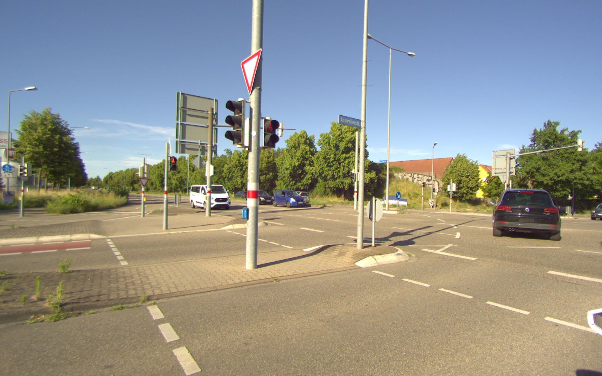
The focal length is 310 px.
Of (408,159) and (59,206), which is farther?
(408,159)

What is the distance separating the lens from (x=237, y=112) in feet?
19.0

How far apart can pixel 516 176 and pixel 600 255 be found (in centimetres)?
5123

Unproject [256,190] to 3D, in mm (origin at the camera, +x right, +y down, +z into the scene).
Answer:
(-905, -1, 5916)

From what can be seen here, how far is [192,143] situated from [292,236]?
10861 mm

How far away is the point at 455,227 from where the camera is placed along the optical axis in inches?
501

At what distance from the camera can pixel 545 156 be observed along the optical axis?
47.3 metres

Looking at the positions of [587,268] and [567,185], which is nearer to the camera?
[587,268]

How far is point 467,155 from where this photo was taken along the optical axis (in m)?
43.7

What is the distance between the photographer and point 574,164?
1741 inches

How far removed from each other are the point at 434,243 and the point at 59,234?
1176cm

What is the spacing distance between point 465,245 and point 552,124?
165 feet

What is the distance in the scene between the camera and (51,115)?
28.6 metres

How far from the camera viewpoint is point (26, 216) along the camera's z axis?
17327mm

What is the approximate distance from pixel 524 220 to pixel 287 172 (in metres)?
44.6

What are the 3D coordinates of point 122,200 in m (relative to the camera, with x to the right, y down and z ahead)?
(-17.66, 0.93, 30.17)

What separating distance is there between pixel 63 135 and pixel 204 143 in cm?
1866

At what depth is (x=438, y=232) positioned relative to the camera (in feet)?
36.7

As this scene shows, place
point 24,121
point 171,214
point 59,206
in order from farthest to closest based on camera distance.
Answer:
1. point 24,121
2. point 59,206
3. point 171,214

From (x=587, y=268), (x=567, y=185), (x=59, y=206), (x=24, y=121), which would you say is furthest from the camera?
(x=567, y=185)

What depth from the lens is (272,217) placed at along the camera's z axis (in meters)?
16.0

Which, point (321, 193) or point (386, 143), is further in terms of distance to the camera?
point (321, 193)

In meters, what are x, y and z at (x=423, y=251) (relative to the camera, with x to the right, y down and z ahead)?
(3.09, 1.51, 7.96)
